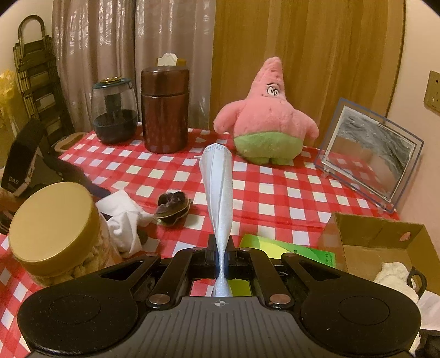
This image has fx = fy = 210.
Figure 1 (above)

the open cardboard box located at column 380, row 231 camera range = 25 centimeters.
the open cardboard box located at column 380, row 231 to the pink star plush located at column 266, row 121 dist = 29 centimeters.
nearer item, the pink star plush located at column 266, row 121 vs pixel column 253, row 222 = Pixel column 253, row 222.
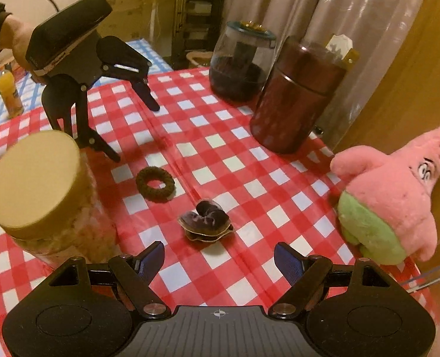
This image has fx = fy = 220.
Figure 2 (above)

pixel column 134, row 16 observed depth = 115 centimeters.
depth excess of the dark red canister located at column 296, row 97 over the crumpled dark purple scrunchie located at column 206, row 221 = 8 centimeters.
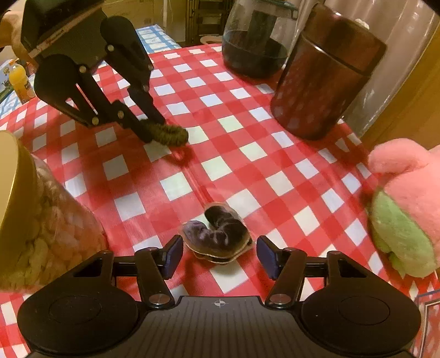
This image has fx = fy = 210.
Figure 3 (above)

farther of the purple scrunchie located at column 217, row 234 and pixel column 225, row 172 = Pixel column 225, row 172.
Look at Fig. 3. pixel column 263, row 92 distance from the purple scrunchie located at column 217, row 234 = 28 centimeters.
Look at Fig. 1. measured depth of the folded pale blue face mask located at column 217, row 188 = 16 centimeters.
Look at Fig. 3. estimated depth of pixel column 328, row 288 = 6 centimeters.
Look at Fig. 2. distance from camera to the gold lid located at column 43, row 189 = 11 centimeters.
